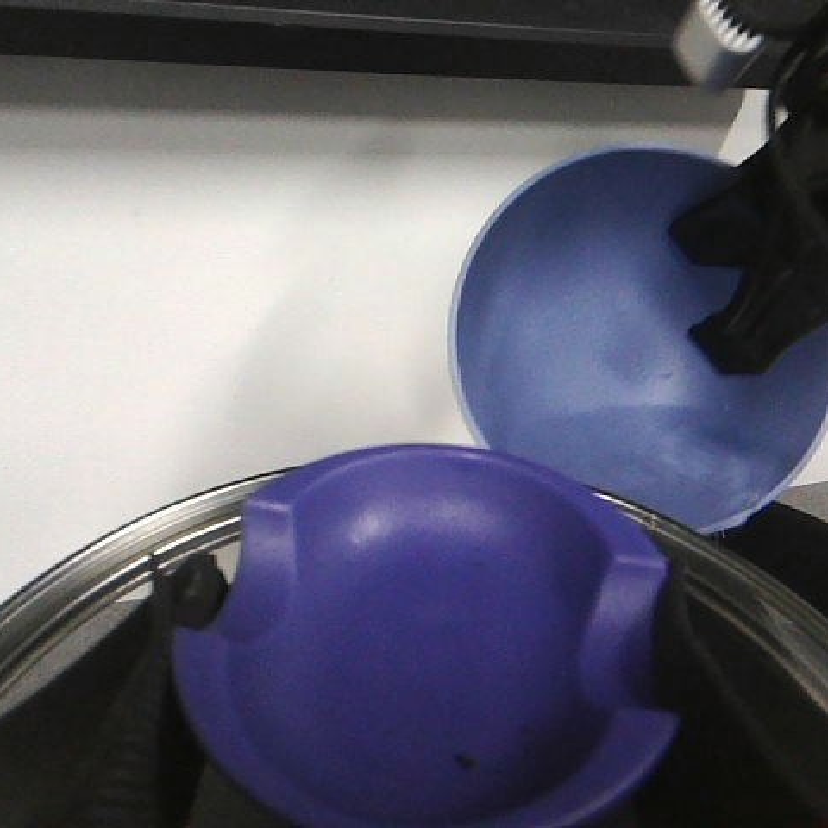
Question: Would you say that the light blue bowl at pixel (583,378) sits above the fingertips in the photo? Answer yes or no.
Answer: yes

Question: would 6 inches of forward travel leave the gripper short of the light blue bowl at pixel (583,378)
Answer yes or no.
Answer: yes

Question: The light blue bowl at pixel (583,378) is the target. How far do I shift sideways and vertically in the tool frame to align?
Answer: 67 millimeters to the right / 47 millimeters down

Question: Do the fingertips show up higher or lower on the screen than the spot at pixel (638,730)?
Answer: higher

